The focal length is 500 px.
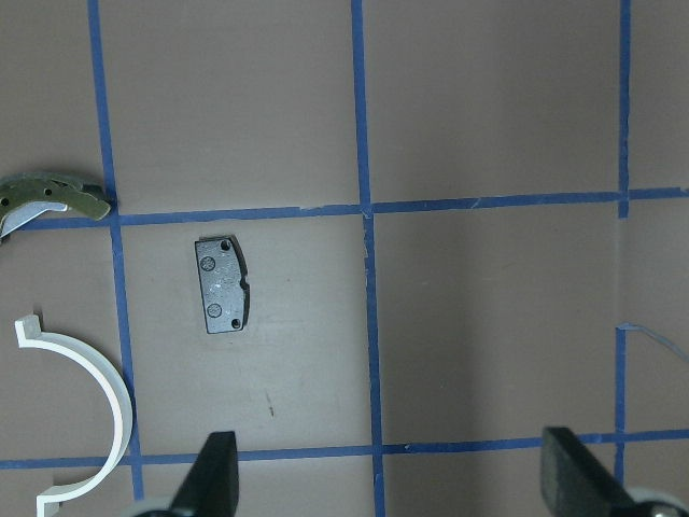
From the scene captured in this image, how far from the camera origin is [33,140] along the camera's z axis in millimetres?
467

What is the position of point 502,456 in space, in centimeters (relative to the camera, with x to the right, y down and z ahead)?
(15.5, 19.6, 49.9)

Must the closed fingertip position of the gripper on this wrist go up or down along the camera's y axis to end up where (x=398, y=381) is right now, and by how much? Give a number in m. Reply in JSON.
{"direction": "down", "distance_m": 0.062}

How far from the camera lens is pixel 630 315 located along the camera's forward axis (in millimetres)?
483

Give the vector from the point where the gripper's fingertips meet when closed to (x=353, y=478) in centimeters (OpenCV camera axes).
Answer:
(-0.6, 16.2, 34.1)

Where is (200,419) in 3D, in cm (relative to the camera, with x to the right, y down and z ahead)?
(-14.5, 15.8, 49.6)

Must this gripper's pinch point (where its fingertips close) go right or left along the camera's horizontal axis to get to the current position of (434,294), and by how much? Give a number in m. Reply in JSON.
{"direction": "right", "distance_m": 0.072}

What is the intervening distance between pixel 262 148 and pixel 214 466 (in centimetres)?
38.1

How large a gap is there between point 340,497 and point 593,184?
39.3cm

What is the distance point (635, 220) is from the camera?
0.47 metres

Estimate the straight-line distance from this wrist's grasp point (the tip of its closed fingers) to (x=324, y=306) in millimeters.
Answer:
325

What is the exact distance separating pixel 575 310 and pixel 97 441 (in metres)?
0.49

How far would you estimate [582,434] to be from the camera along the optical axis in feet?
1.63

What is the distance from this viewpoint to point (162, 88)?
1.516 ft

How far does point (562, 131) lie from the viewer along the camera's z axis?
0.47 metres

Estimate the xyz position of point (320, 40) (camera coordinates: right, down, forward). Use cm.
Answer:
(-2.5, -20.2, 45.7)

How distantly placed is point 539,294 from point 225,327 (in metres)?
0.30

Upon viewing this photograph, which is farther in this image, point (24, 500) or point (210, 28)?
point (24, 500)

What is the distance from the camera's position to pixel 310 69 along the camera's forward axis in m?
0.46

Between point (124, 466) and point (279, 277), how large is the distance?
0.25 metres

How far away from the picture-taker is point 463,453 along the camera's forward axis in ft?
1.64

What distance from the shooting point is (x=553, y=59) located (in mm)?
459

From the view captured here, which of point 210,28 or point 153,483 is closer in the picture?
point 210,28

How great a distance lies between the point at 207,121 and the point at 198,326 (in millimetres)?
196

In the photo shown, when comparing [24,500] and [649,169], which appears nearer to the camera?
[649,169]
